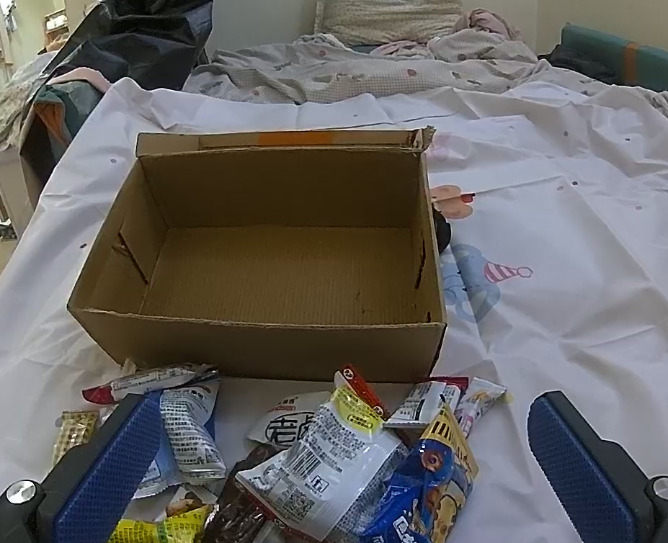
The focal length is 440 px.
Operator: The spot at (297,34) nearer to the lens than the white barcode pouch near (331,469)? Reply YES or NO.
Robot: NO
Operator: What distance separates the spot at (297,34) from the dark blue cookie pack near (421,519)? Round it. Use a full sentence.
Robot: The distance separating the spot at (297,34) and the dark blue cookie pack near (421,519) is roughly 179 cm.
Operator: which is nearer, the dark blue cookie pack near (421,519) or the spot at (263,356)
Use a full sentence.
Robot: The nearer to the camera, of the dark blue cookie pack near (421,519) and the spot at (263,356), is the dark blue cookie pack near (421,519).
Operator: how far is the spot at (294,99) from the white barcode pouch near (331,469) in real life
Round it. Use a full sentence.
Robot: From the white barcode pouch near (331,469) to the spot at (294,99) it is 96 cm.
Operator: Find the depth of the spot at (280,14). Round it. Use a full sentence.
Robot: The range from the camera to the spot at (280,14) is 156 cm.
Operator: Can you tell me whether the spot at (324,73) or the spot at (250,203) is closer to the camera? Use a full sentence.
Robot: Out of the spot at (324,73) and the spot at (250,203), closest to the camera is the spot at (250,203).
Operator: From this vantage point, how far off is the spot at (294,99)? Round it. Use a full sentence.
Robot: The camera is separated from the spot at (294,99) by 103 cm.
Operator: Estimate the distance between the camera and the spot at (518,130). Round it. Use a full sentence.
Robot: Along the camera's viewing axis, the spot at (518,130) is 75 cm out.
